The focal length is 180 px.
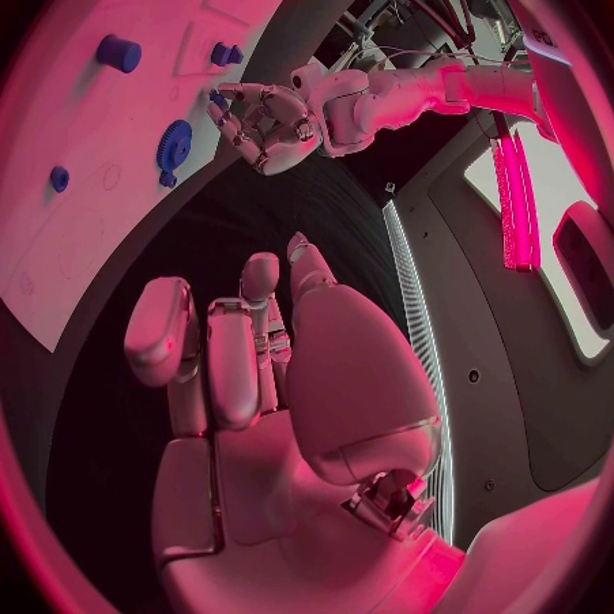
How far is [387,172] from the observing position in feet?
8.098

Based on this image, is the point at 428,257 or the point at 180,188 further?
the point at 428,257

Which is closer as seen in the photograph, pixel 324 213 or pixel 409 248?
pixel 324 213

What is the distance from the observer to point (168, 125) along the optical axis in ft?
0.469

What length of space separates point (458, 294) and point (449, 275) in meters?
0.207

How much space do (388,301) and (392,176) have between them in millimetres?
1928

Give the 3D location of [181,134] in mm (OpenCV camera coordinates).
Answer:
(-164, -179, 163)

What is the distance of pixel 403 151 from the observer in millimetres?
2245

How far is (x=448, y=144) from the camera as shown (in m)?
1.925

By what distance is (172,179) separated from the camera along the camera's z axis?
0.645 ft

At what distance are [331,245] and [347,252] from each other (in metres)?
0.212

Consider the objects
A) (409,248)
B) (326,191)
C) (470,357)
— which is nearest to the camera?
(470,357)

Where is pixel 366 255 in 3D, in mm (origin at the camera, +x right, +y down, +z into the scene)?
(600, -413, 1747)

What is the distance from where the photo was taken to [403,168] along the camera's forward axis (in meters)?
2.393

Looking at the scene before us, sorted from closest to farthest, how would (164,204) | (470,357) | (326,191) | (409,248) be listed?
(164,204) → (470,357) → (326,191) → (409,248)

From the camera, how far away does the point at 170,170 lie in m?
0.187

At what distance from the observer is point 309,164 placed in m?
1.598

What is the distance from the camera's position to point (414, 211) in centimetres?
221.0

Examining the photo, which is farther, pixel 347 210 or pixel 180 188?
pixel 347 210

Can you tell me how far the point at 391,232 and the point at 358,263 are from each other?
4.570ft

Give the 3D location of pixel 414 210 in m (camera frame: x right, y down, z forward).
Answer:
(1.549, -1.106, 2.220)

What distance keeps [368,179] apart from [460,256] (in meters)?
1.761

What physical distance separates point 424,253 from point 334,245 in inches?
51.02
